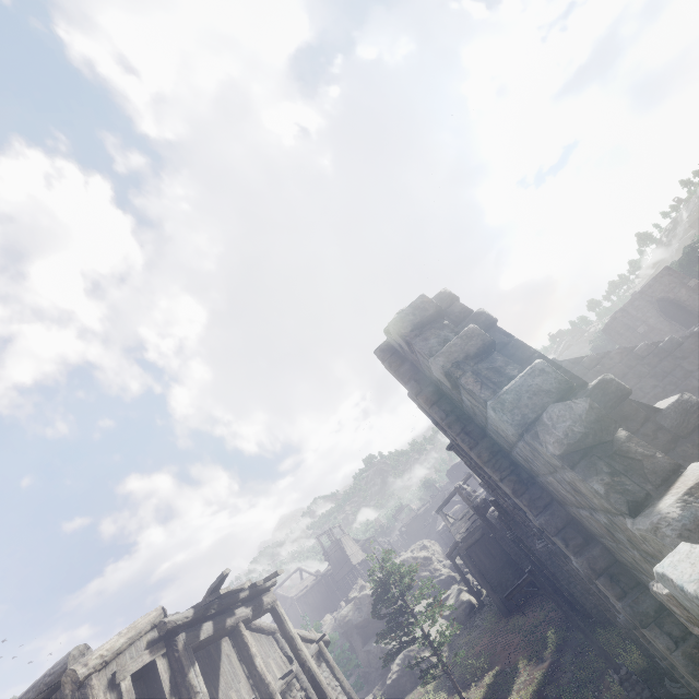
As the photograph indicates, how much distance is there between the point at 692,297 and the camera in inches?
1108

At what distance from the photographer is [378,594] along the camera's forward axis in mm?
21703

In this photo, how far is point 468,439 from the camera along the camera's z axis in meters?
6.12

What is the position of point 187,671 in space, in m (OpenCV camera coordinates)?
(-3.81, 7.55, 8.20)

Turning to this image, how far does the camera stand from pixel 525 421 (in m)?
3.56

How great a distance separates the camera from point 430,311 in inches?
205

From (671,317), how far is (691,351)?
86.0 feet

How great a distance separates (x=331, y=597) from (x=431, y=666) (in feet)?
124

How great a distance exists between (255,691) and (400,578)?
12.0 meters

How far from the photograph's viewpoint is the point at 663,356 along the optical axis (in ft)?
44.7

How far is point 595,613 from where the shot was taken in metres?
16.3

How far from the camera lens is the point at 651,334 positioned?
28438mm

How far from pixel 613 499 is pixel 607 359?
14.1 meters

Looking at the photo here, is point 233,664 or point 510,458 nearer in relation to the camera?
point 510,458

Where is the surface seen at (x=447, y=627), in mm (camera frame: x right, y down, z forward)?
(5707, 16229, 20406)

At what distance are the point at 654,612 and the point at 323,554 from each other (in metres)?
51.0

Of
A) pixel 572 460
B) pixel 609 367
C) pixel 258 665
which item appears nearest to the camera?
pixel 572 460

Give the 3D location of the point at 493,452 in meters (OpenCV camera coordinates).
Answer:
(2.43, 1.75, 5.92)

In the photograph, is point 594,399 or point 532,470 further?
point 594,399

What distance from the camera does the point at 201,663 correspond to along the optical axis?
36.1 feet

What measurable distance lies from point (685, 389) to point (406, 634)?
18310 millimetres

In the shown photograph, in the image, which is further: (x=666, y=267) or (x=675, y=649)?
(x=666, y=267)

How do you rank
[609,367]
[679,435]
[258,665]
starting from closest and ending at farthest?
[679,435] < [258,665] < [609,367]
